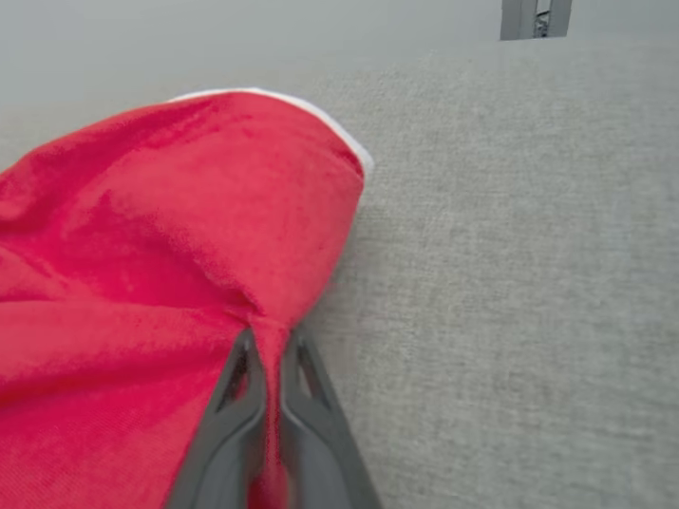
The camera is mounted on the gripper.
The grey bench seen at (609,298) lies at roughly 12 cm from the camera.
The range from the camera to pixel (25,47) is 67 cm.
The camera is separated from the garment seen at (66,316) by 11 cm.
Seen from the camera, pixel (621,211) lies at a depth of 15 cm.
